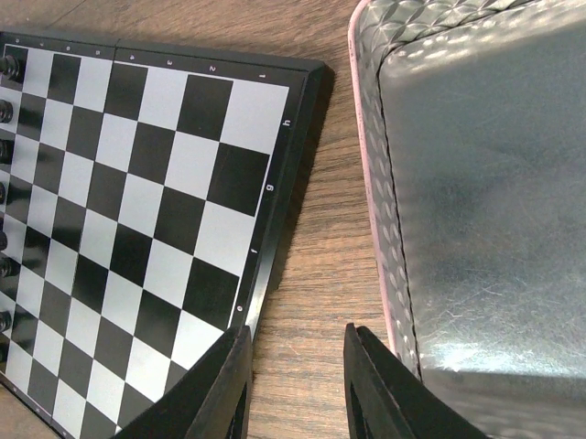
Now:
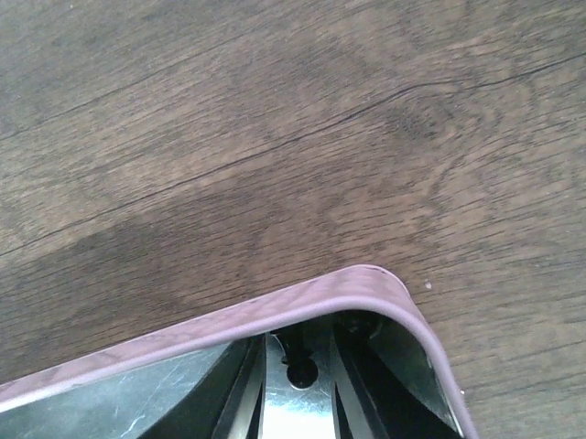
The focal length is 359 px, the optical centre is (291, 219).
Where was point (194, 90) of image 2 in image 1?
out of view
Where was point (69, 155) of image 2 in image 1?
out of view
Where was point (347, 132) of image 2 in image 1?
out of view
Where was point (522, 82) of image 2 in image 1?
out of view
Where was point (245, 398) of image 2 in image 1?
on the gripper
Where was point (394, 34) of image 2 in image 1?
out of view
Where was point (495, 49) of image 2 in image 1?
out of view
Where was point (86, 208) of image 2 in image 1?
out of view
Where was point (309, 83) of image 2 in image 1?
out of view
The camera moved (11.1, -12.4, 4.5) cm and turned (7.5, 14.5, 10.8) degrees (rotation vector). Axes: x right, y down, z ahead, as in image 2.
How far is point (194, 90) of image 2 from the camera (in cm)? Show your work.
In image 1: out of view, so can't triangulate
Estimated depth ≈ 11.7 cm
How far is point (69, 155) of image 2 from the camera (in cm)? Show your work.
In image 1: out of view, so can't triangulate
Estimated depth ≈ 12.6 cm
